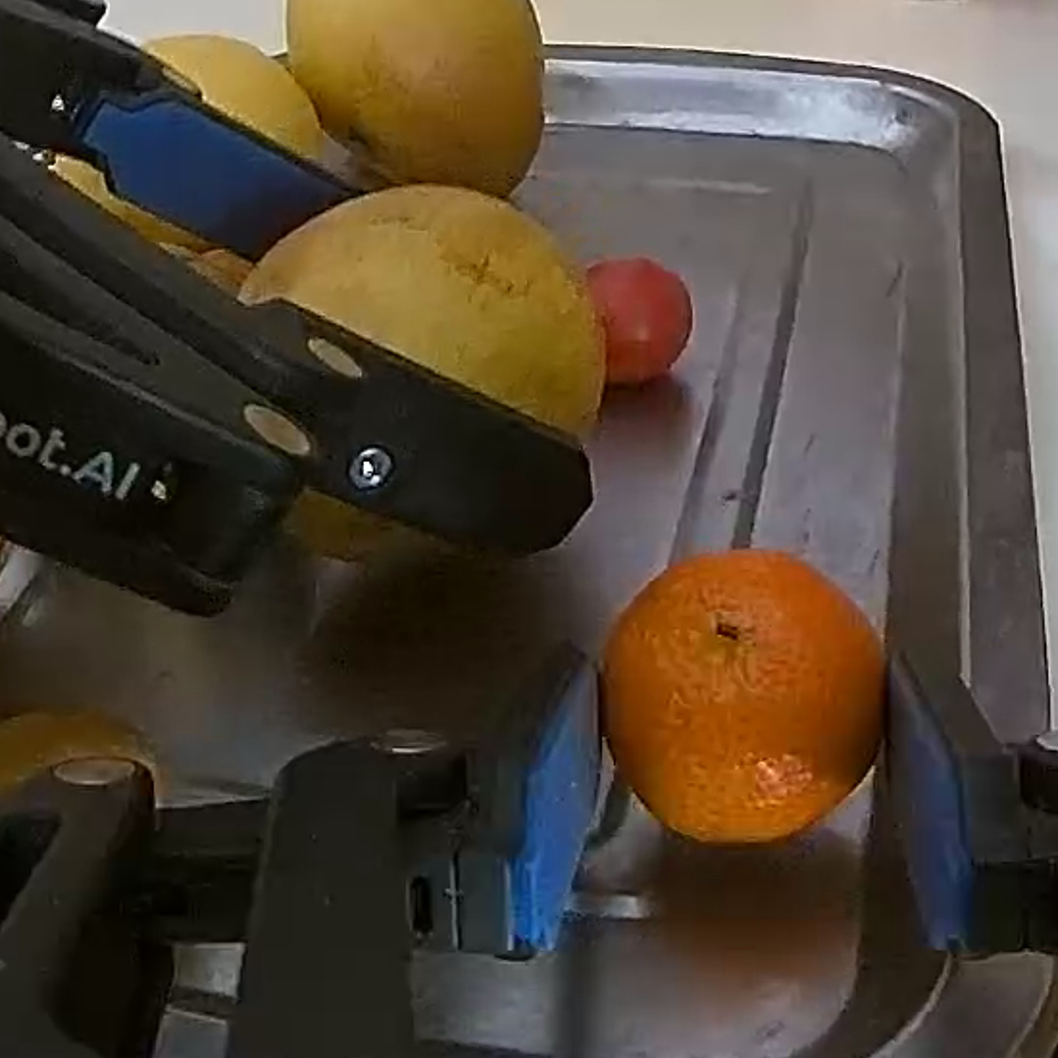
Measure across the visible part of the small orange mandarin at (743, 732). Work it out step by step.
Actual span ~ 3.1 cm
Opposite edges: (743, 549), (743, 849)
Apparent span = 849 - 549 = 300 px
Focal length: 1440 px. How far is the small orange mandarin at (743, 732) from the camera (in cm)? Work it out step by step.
Depth = focal length * actual span / apparent span = 1440 * 3.1 / 300 = 14.9 cm
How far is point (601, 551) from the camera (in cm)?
22.0
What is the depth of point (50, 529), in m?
0.111
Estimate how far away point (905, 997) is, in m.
0.141
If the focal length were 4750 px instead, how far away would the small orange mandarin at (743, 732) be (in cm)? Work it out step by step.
Depth = focal length * actual span / apparent span = 4750 * 3.1 / 300 = 49.1 cm
